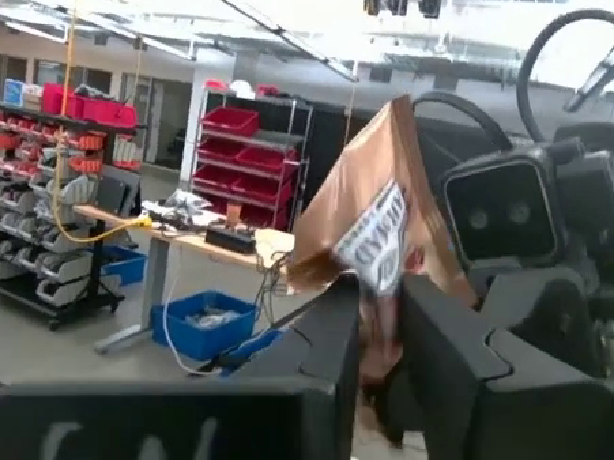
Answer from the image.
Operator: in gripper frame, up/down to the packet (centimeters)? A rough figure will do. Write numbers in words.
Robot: up two centimetres
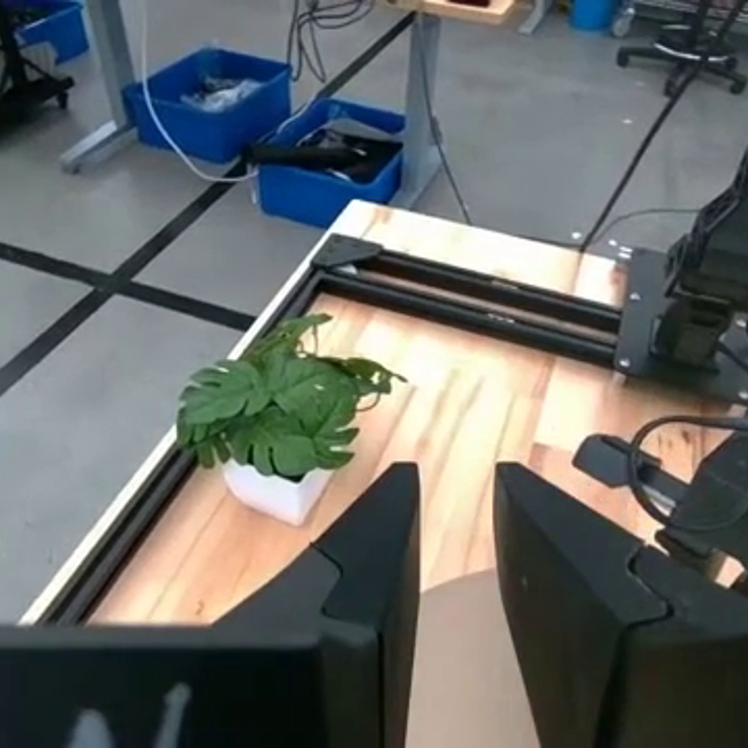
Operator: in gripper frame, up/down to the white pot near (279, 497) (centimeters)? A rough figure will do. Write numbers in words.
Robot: down eighteen centimetres
